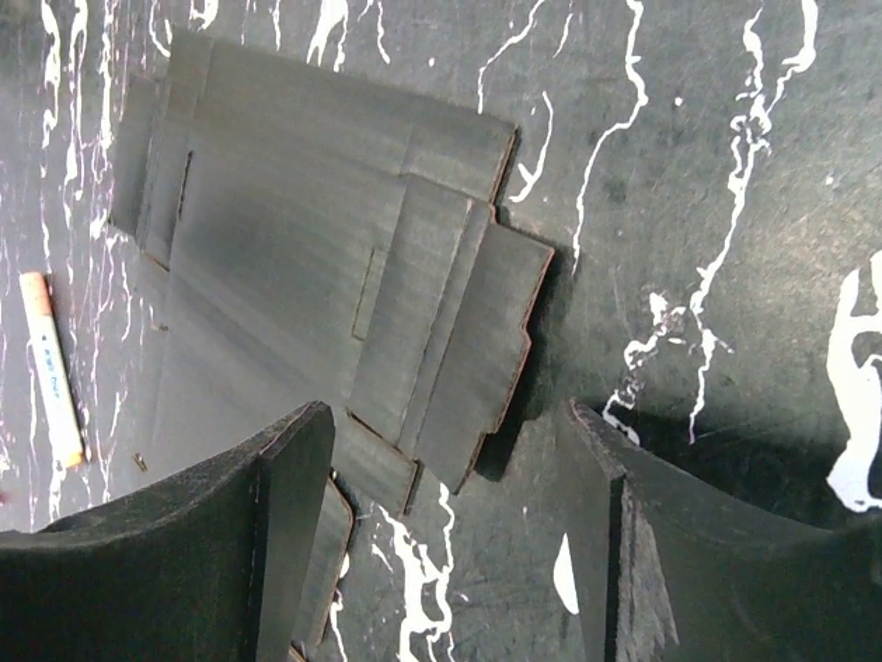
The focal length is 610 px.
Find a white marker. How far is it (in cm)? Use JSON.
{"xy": [51, 368], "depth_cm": 35.9}
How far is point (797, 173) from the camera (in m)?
0.119
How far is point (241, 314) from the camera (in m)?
0.243
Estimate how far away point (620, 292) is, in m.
0.144
